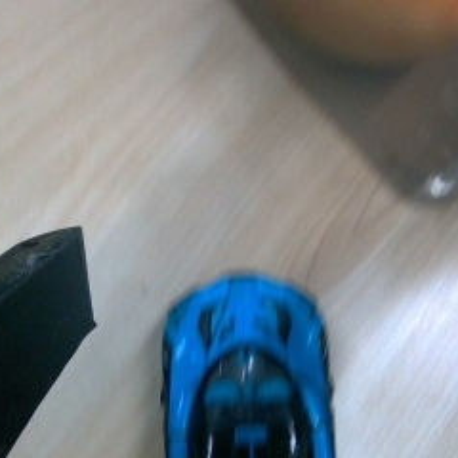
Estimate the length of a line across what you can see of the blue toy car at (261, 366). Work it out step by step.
True size ~ 6.3 cm
Edge pixels: (163, 366), (327, 366)
Apparent size = 327 - 163 = 164 px
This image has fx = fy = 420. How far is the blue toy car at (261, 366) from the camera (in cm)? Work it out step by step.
Distance from the camera = focal length * true size / apparent size = 420 * 6.3 / 164 = 16.1 cm
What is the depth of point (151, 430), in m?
0.175
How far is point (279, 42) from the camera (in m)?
0.240
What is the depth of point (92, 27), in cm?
24.1
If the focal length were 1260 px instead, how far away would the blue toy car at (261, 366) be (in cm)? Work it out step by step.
Distance from the camera = focal length * true size / apparent size = 1260 * 6.3 / 164 = 48.4 cm
